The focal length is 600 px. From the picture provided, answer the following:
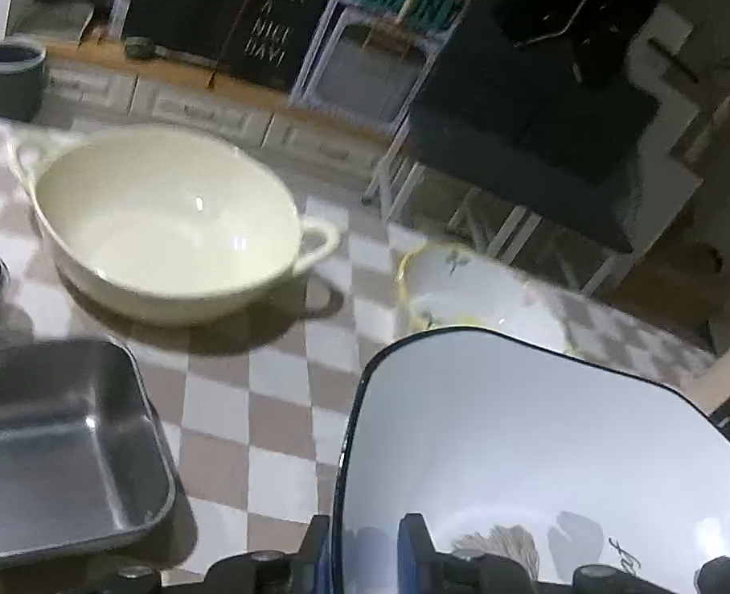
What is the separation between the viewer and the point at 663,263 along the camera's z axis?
8.174 feet

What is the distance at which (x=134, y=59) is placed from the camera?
5.834 feet

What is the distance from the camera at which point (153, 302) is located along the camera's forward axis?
31.0 centimetres

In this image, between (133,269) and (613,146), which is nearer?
(133,269)

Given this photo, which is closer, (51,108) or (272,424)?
(272,424)

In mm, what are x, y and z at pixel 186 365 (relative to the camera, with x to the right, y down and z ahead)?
(-103, 38, 334)

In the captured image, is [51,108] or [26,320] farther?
[51,108]

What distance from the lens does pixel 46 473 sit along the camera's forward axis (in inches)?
9.77

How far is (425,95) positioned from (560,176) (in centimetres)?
53.2

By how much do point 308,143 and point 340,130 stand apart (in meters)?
0.12

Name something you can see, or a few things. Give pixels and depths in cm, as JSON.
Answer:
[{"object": "square steel pan", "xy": [18, 463], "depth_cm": 24.5}, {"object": "cream two-handled bowl", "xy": [171, 225], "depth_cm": 42.2}, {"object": "table", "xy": [244, 398], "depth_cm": 33.4}, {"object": "plate", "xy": [549, 447], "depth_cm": 21.0}]

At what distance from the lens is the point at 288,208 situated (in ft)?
1.37

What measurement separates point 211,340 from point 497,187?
1.50 metres

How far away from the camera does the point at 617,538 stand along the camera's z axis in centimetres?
20.3

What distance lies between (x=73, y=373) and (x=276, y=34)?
178.9 centimetres

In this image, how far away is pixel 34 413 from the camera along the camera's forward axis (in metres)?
0.26

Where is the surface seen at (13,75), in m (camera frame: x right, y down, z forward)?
(-1.042, -0.707, 1.499)

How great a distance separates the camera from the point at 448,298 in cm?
49.5
